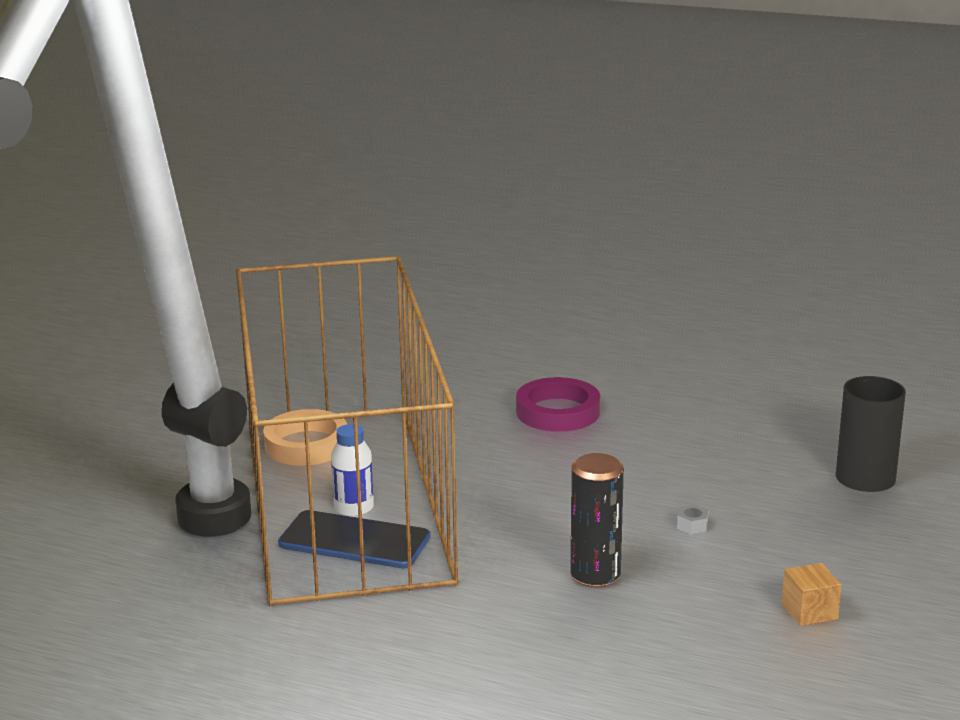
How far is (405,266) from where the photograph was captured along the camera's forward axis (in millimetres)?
2483

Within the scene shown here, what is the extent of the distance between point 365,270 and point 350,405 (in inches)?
18.37

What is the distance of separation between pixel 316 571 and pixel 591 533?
0.929 feet

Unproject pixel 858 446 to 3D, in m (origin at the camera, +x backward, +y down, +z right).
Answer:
(-1.810, 0.098, 0.430)

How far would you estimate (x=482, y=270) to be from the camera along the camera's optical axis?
2.464 m

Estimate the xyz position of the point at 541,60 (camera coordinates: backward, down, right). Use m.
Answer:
(-3.621, -0.681, 0.140)

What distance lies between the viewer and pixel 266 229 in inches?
104.01

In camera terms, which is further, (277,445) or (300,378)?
(300,378)

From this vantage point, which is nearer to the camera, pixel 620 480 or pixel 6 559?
pixel 620 480

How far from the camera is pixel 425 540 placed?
5.683 feet

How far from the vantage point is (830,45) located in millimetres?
3711

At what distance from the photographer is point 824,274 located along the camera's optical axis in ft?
7.973

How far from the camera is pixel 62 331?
227.3 centimetres

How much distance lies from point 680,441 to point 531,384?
0.214 meters

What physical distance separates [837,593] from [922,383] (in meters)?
0.583

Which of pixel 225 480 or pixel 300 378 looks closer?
pixel 225 480

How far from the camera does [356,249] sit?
100.50 inches
